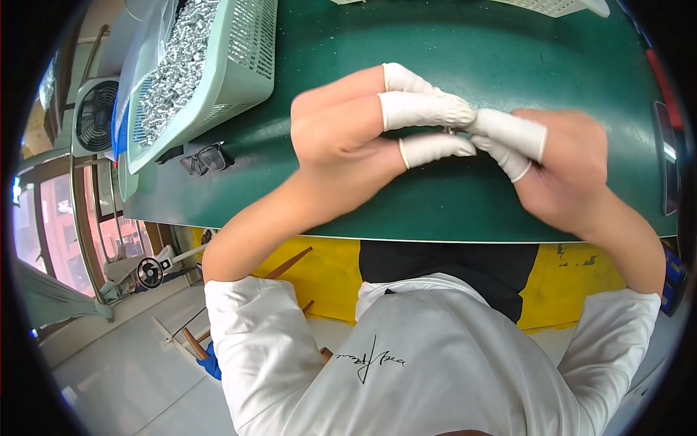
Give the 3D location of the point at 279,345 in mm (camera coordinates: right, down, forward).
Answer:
(-92, 152, 223)

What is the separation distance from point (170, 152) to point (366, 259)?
1.639 ft

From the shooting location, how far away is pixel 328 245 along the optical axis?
4.125 feet

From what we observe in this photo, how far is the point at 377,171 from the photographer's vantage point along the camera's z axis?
130mm

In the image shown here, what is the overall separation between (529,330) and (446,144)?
1562 millimetres

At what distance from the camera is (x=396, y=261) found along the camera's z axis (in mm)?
461

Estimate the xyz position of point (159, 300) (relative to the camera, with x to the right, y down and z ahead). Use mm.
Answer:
(-1950, 813, 1437)

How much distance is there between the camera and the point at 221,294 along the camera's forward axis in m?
0.240

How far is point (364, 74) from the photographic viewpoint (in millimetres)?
98

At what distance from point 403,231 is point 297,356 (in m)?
0.194

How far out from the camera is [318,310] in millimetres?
1419

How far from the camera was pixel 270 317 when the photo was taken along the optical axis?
25.8 centimetres

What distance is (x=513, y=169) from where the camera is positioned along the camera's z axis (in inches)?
4.45

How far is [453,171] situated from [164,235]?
2.394 meters

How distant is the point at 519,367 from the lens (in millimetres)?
168

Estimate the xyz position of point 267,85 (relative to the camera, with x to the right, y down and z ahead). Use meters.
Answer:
(-0.095, -0.142, 0.195)
